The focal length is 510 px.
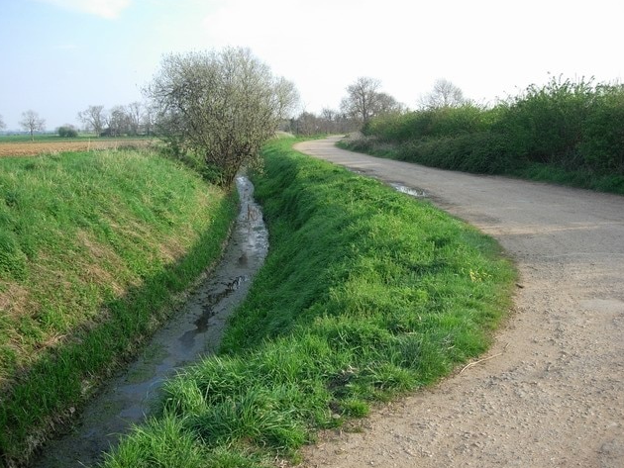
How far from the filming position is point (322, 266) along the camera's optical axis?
9.01 metres

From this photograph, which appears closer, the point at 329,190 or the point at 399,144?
the point at 329,190

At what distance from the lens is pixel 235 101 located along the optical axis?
22.5 m

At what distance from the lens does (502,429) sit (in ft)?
13.1

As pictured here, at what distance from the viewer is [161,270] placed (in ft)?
36.1

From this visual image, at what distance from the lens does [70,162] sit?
1465 centimetres

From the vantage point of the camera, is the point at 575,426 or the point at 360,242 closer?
the point at 575,426

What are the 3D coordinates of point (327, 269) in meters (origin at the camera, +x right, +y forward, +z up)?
(0.25, 8.37, -0.58)

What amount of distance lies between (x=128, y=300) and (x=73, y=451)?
12.2ft

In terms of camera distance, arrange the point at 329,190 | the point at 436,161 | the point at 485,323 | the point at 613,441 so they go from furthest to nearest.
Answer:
the point at 436,161, the point at 329,190, the point at 485,323, the point at 613,441

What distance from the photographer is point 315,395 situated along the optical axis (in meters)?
4.49

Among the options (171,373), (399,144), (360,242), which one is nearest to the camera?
(171,373)

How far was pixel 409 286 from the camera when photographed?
281 inches

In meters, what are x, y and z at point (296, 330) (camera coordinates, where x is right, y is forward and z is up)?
(-0.18, 6.15, -1.17)

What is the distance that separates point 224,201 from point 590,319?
16165mm

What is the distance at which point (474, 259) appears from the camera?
815 centimetres

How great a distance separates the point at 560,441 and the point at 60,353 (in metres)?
6.36

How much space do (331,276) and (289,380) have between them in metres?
3.41

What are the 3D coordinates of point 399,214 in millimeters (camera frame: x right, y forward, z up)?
(1922, 11231, 435)

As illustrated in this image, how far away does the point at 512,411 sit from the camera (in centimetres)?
428

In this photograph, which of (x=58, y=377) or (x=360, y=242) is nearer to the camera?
(x=58, y=377)

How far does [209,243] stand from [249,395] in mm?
10418

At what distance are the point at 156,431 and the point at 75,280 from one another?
5617 millimetres
